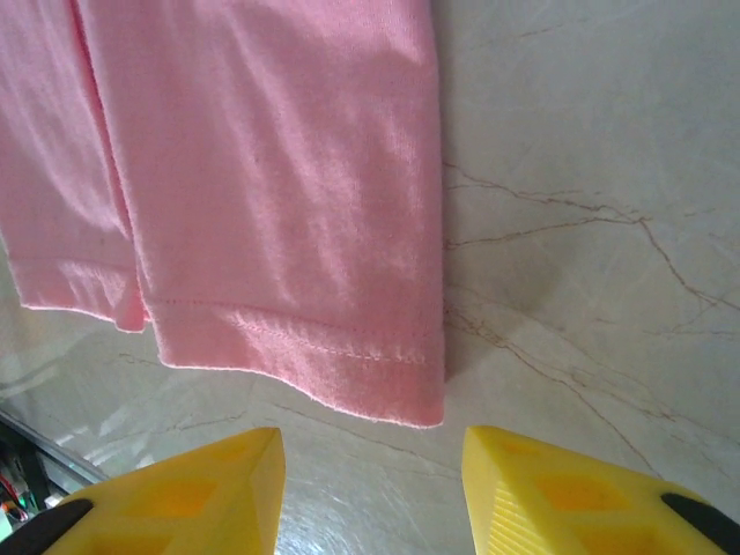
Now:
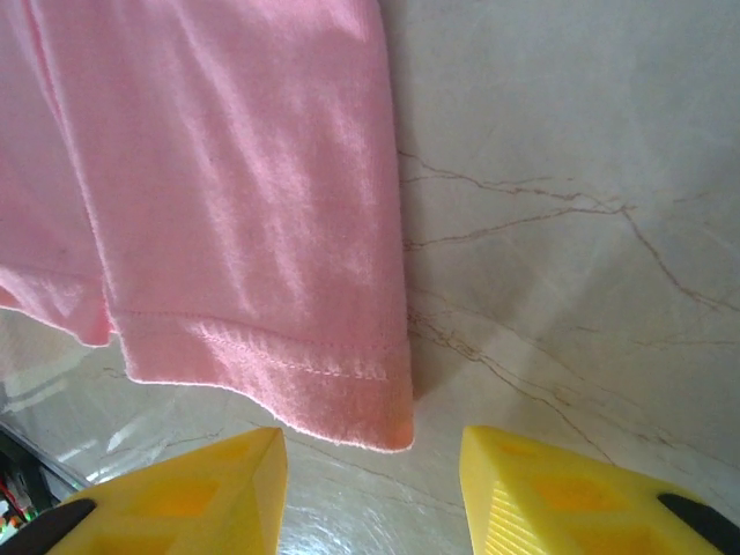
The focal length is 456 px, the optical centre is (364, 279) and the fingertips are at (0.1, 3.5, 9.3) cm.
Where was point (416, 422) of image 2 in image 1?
[445, 402]
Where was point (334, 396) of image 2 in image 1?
[374, 378]
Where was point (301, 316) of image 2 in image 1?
[344, 306]
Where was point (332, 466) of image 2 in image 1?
[357, 444]
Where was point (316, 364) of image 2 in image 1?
[358, 350]
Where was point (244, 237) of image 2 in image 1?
[286, 233]
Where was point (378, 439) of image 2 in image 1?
[413, 417]
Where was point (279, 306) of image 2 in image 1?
[321, 297]
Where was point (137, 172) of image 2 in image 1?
[177, 169]
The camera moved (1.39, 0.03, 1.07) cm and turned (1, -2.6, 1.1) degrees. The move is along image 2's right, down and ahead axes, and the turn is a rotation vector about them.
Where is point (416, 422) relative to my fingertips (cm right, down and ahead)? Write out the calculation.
Same point in image 1: (445, 402)
Lens distortion: small
Without the rotation = (445, 402) rotated by (-1, 2.6, -1.1) degrees = (469, 410)
Parallax in x = 469 − 416 = 53 px
Pixels from centre = 469 − 364 = 105 px
Depth = (focal length × move right − pixels from centre × move ahead) ÷ parallax = (456 × 1.39 − 105 × 1.07) ÷ 53 = (633.84 − 112.35) ÷ 53 = 521.49 ÷ 53 = 9.8 cm
Right of the camera = (x − centre x) × depth ÷ focal length = (416 − 364) × 9.8 ÷ 456 = 1.1 cm
Down from the camera = (y − centre y) × depth ÷ focal length = (422 − 279) × 9.8 ÷ 456 = 3.1 cm
Offset = (right, down, depth) − fingertips = (1.1, 3.1, 9.8) − (0.1, 3.5, 9.3) = (1.0, -0.4, 0.5) cm
Between the fingers? maybe
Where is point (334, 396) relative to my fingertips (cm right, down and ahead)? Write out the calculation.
Same point in image 1: (374, 378)
Lens distortion: small
Without the rotation = (374, 378) rotated by (-1, 2.6, -1.1) degrees = (397, 386)
Parallax in x = 397 − 334 = 63 px
Pixels from centre = 397 − 364 = 33 px
Depth = (focal length × move right − pixels from centre × move ahead) ÷ parallax = (456 × 1.39 − 33 × 1.07) ÷ 63 = (633.84 − 35.31) ÷ 63 = 598.53 ÷ 63 = 9.5 cm
Right of the camera = (x − centre x) × depth ÷ focal length = (334 − 364) × 9.5 ÷ 456 = -0.6 cm
Down from the camera = (y − centre y) × depth ÷ focal length = (396 − 279) × 9.5 ÷ 456 = 2.4 cm
Offset = (right, down, depth) − fingertips = (-0.6, 2.4, 9.5) − (0.1, 3.5, 9.3) = (-0.7, -1.1, 0.2) cm
Between the fingers? maybe
